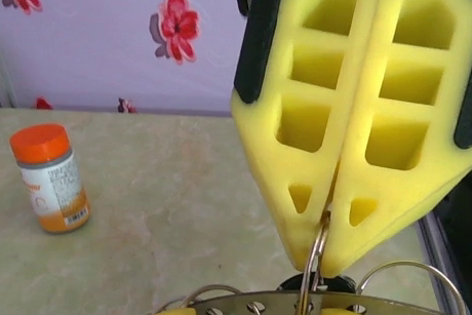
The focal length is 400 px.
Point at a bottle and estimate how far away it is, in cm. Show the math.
Location: (41, 147)
Opposite edges: (33, 126), (71, 230)
Size in pixels = sqrt((71 - 33)^2 + (230 - 126)^2) = 111 px
Real size ≈ 11.5 cm
Distance = focal length * real size / size in pixels = 400 * 11.5 / 111 = 41.4 cm
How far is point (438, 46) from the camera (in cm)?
8.2
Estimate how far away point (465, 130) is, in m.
0.07
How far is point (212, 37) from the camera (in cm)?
67.0
